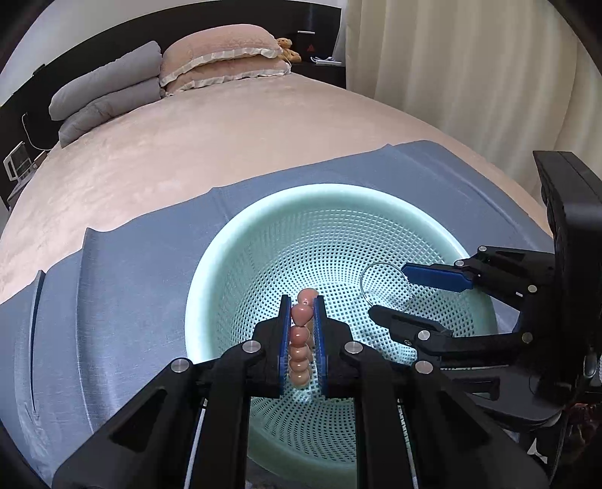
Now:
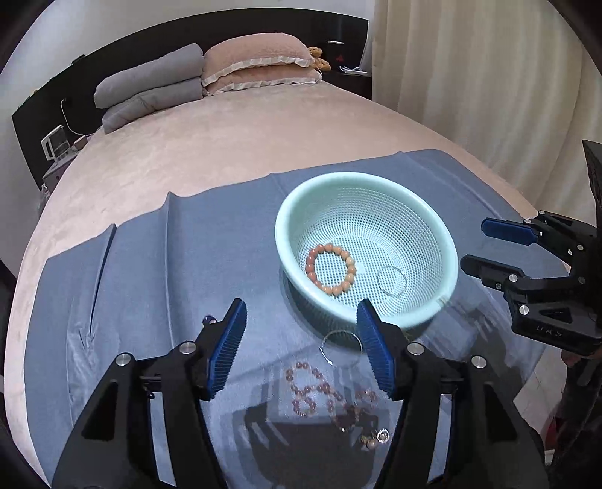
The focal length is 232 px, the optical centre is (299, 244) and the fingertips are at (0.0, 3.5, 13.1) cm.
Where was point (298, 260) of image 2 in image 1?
[241, 332]
